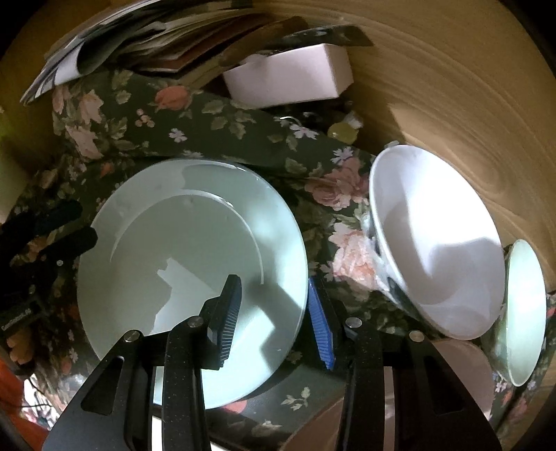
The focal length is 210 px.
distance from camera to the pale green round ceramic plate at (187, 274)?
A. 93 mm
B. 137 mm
B.
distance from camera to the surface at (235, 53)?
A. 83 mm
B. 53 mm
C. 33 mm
A.
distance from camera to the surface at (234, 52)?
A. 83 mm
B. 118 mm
A.
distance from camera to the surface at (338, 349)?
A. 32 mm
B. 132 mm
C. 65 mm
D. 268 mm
C.
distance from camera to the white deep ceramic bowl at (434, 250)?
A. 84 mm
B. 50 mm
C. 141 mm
C.
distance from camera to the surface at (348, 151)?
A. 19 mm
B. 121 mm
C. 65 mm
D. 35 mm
B.
